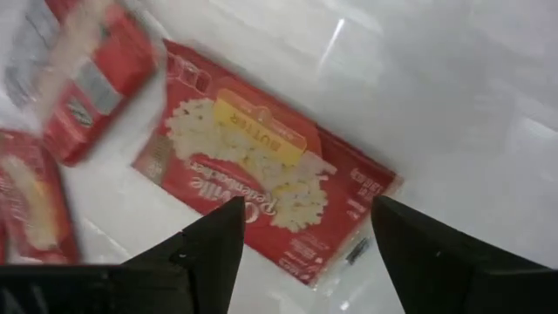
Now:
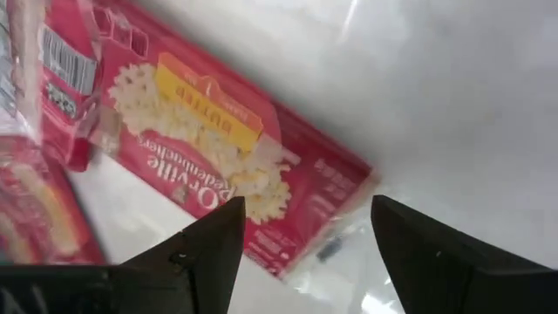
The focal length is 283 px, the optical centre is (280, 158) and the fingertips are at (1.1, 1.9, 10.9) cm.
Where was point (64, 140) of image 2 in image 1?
[65, 140]
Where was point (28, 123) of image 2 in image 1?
[34, 122]
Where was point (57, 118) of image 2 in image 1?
[67, 122]
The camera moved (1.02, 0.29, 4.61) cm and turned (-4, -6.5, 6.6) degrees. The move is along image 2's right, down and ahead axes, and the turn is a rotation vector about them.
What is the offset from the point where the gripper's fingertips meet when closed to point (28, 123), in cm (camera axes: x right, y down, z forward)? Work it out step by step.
Same point in image 1: (34, 122)
Lens distortion: small
Without the rotation = (34, 122) rotated by (4, 6.5, -6.6) degrees = (81, 130)
Parallax in x = 81 - 28 = 53 px
Pixels from centre = 81 - 280 = -199 px
Depth = (focal length × move right - pixels from centre × move ahead) / parallax = (283 × 1.02 - (-199) × 4.61) / 53 = (288.66 - (-917.39)) / 53 = 1206.05 / 53 = 22.8 cm
Right of the camera ≈ -20.6 cm
Down from the camera ≈ -2.9 cm
Offset = (right, down, depth) - fingertips = (-20.6, -2.9, 22.8) - (1.1, 1.9, 10.9) = (-21.7, -4.8, 11.9) cm
Would the fingertips close on that exact spot? no
